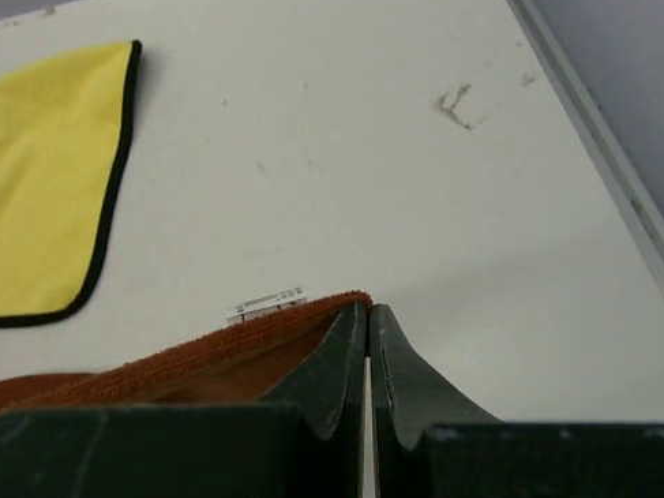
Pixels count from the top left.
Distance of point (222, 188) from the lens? ~18.1 inches
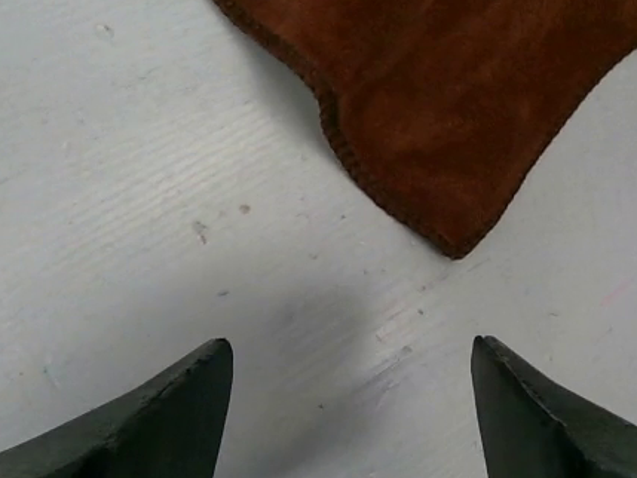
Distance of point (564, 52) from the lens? ~7.9 inches
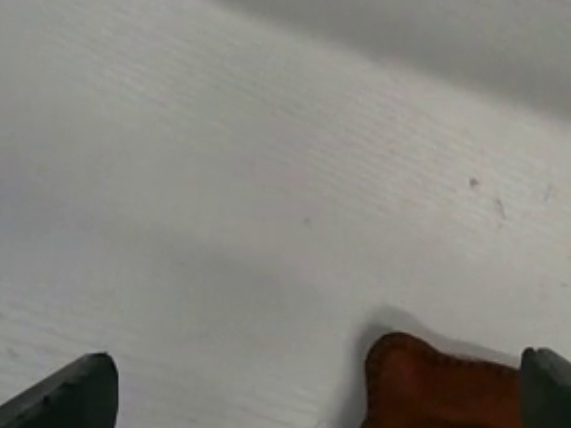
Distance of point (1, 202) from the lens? ~9.9 inches
